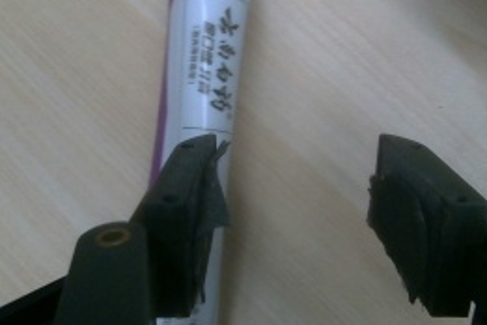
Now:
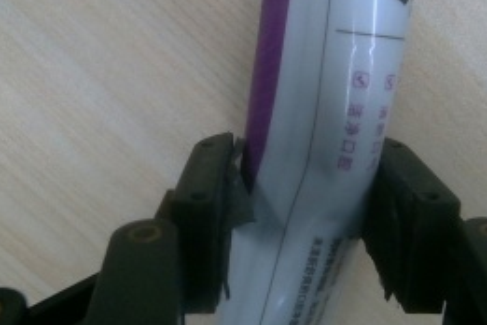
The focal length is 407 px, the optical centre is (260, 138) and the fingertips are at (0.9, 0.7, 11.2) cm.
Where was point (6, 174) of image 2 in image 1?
out of view
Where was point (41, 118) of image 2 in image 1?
[11, 205]
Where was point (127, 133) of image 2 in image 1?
[71, 214]
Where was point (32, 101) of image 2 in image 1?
[7, 192]
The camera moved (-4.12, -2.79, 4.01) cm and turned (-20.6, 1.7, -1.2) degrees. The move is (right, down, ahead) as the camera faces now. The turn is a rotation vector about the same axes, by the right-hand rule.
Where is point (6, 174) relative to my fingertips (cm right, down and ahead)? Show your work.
Same point in image 1: out of view, so can't triangulate
Estimated depth: about 12.5 cm
Right of the camera = (x - centre x) * depth / focal length = (6 - 260) * 12.5 / 407 = -7.8 cm
Down from the camera = (y - centre y) * depth / focal length = (174 - 138) * 12.5 / 407 = 1.1 cm
From the fingertips = (right, down, depth) - fingertips = (-7.8, 1.1, 12.5) - (0.9, 0.7, 11.2) = (-8.7, 0.4, 1.3) cm
Would closing now pinch that exact spot? no
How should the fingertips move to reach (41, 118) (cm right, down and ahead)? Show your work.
Same point in image 1: (11, 205)
Lens distortion: small
Without the rotation = (11, 205) rotated by (20.6, -1.7, 1.2) degrees = (-8, 51)
Shift in y = 51 - 118 = -67 px
Pixels from centre = 51 - 138 = -87 px
Depth = (focal length * move down - pixels from centre * move ahead) / shift = (407 * (-2.79) - (-87) * 4.01) / (-67) = (-1135.53 - (-348.87)) / (-67) = -786.66 / (-67) = 11.7 cm
Right of the camera = (x - centre x) * depth / focal length = (41 - 260) * 11.7 / 407 = -6.3 cm
Down from the camera = (y - centre y) * depth / focal length = (118 - 138) * 11.7 / 407 = -0.6 cm
From the fingertips = (right, down, depth) - fingertips = (-6.3, -0.6, 11.7) - (0.9, 0.7, 11.2) = (-7.2, -1.3, 0.5) cm
Would closing now pinch that exact spot? no
